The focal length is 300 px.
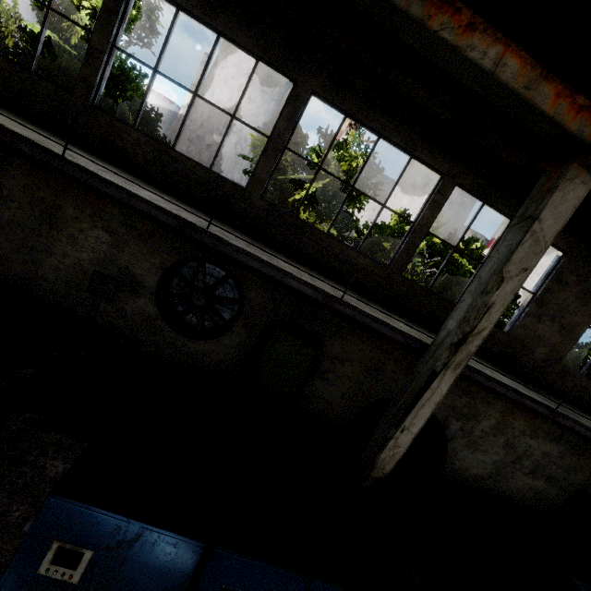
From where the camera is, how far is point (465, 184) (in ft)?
23.9

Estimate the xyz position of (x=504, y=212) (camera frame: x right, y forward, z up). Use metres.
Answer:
(5.35, 7.56, 2.11)

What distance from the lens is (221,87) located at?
2557 inches

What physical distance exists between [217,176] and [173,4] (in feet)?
11.2

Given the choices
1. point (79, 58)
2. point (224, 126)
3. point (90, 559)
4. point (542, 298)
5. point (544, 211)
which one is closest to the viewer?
point (90, 559)

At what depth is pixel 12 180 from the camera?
6676mm

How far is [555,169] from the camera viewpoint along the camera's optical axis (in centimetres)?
466

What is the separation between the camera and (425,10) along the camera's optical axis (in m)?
3.80

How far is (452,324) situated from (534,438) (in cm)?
745

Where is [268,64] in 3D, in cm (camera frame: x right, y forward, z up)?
(-60, 648, 507)

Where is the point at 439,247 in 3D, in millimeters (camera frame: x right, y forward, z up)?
(9764, 20094, 3297)

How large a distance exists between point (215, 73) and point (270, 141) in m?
77.0

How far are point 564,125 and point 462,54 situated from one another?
6.01 ft

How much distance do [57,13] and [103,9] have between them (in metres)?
0.96

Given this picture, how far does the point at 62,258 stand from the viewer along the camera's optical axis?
715 centimetres

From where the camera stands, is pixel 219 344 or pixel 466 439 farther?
pixel 466 439

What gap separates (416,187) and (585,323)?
7628 centimetres

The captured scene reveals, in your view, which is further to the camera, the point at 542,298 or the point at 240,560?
the point at 542,298

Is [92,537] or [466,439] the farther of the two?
[466,439]

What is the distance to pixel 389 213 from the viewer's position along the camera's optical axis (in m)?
77.8

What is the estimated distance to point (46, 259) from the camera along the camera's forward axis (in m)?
7.14

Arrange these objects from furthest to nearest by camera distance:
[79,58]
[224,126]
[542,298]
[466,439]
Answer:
[224,126] → [79,58] → [466,439] → [542,298]

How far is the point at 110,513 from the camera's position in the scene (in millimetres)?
2652
